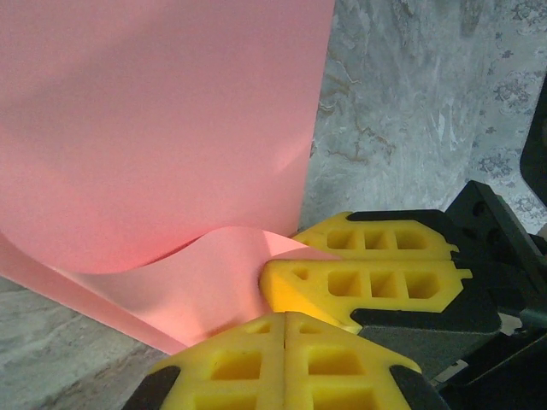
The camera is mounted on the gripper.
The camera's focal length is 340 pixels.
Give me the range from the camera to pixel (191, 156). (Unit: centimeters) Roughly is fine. 9 centimeters
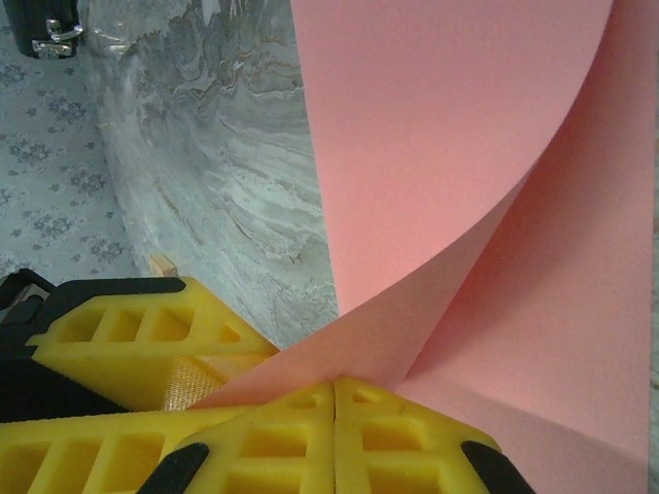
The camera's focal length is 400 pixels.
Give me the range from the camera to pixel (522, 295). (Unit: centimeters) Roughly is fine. 9 centimeters
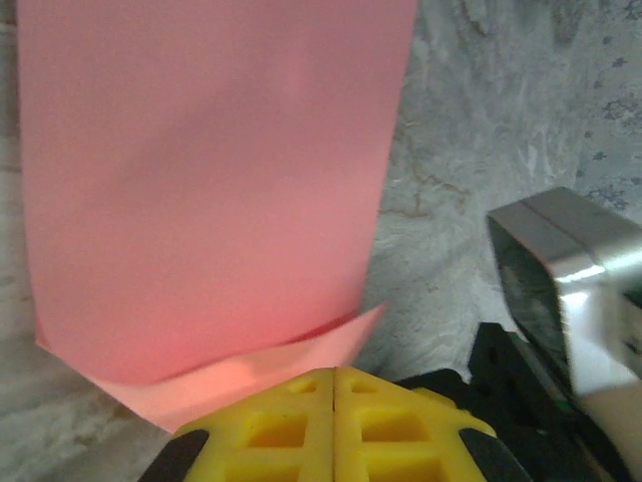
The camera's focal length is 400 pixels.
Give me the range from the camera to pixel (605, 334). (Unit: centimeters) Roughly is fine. 9 centimeters
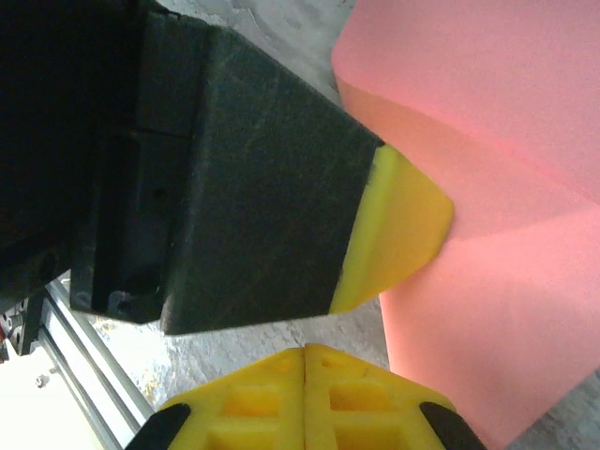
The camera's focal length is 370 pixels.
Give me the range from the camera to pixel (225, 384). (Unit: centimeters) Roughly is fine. 7 centimeters
